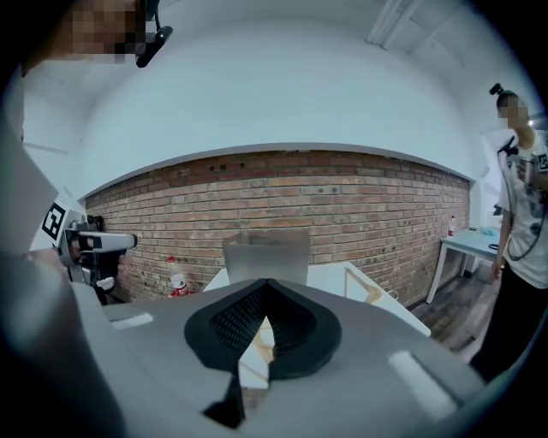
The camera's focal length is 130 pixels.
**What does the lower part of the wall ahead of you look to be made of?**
It looks like it's made of brick.

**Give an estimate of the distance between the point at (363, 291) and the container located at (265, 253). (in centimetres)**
45

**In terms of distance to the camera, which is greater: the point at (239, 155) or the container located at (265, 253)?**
point at (239, 155)

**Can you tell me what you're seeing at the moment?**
I see a wide fisheye view of a room, with my gripper in front, a table beyond it, a wall behind, and a person standing off to the right.

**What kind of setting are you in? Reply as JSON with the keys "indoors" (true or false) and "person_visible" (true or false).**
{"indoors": true, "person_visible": true}

